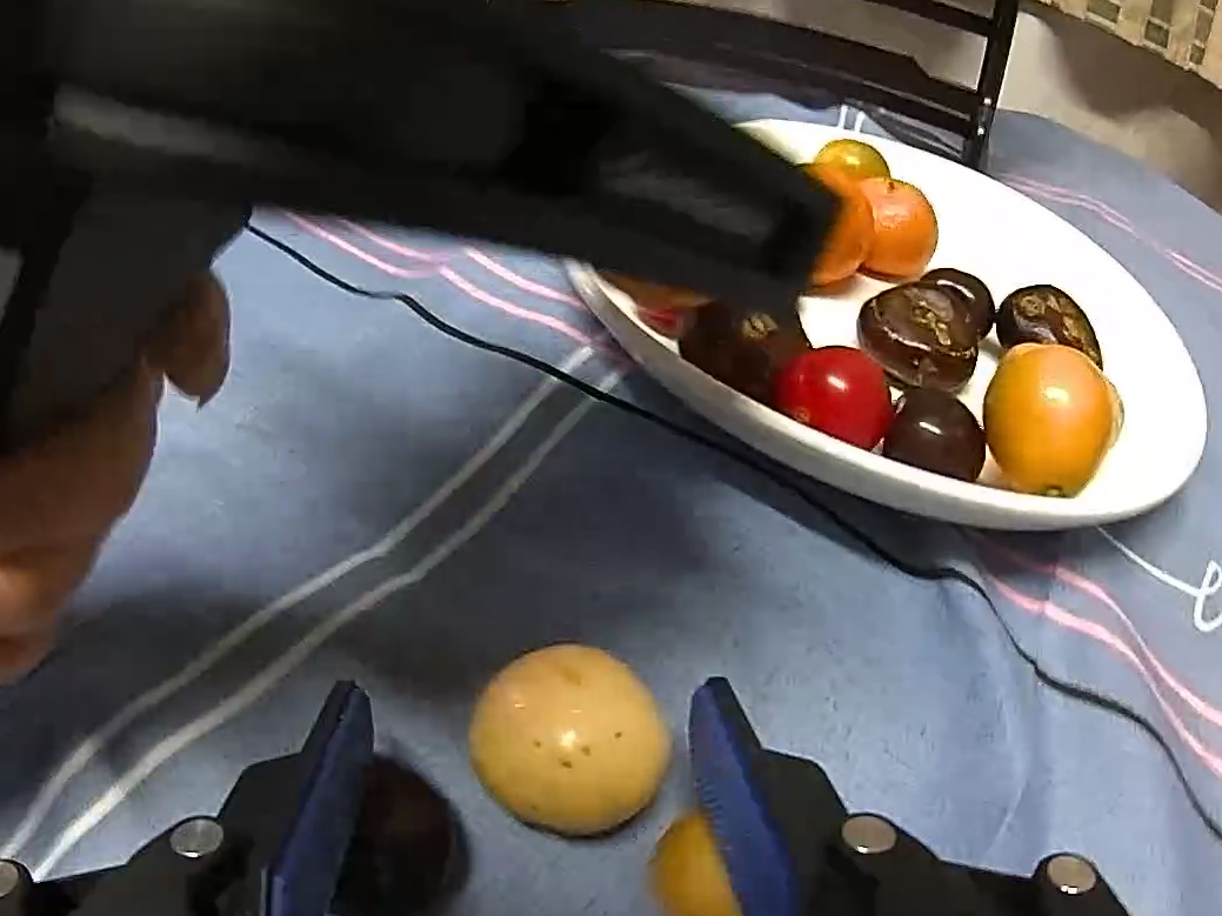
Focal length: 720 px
Given a 2 cm finger opening, is the pale yellow fruit at pixel <566, 729> narrow enough? Return a boolean.
false
Moving the pale yellow fruit at pixel <566, 729> so it sits at the white plate at pixel <997, 235>: farther from the camera, or closer to the camera?
farther
To get to the pale yellow fruit at pixel <566, 729> in this view, which way must the larger dark brown fruit at pixel <919, 331> slide, left or right?
left
To reach the white plate at pixel <997, 235>, does the pale yellow fruit at pixel <566, 729> need to go left or right, judging by the image?
right
Seen from the camera, does the larger dark brown fruit at pixel <919, 331> have to move closer or farther to get over to the pale yellow fruit at pixel <566, 729>?
closer
